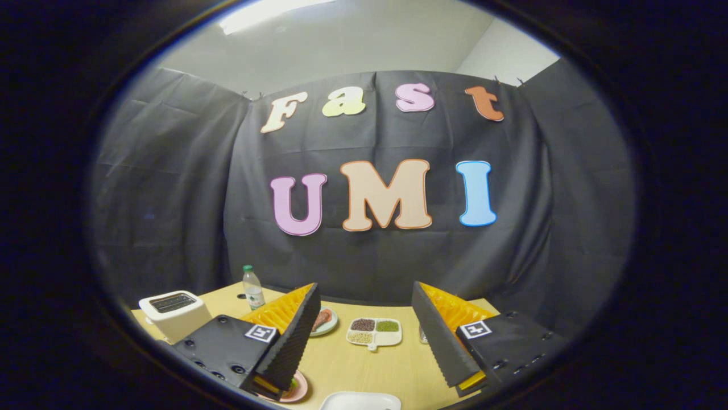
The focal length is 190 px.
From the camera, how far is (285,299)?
10.8cm

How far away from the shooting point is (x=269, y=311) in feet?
0.29

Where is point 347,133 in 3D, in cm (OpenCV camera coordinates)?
(-9.4, -39.6, 74.8)

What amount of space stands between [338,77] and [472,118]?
0.78 m

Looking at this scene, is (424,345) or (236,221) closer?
(424,345)

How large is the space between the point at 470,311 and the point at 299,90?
1.28 m

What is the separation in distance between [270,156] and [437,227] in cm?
86.7

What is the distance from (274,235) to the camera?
0.79 m

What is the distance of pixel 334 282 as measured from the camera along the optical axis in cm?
73.9

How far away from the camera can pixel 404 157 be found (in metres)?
0.70

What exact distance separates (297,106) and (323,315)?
3.731 feet

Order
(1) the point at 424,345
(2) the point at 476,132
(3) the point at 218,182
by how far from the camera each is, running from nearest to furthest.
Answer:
(1) the point at 424,345 → (2) the point at 476,132 → (3) the point at 218,182

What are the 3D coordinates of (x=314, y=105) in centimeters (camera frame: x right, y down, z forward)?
(-28.7, -64.8, 79.9)

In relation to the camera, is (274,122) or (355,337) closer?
(355,337)

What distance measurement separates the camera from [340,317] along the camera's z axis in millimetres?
552

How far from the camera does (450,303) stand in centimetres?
10.1

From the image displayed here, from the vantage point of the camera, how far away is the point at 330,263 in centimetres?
74.3

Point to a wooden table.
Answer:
(364, 364)
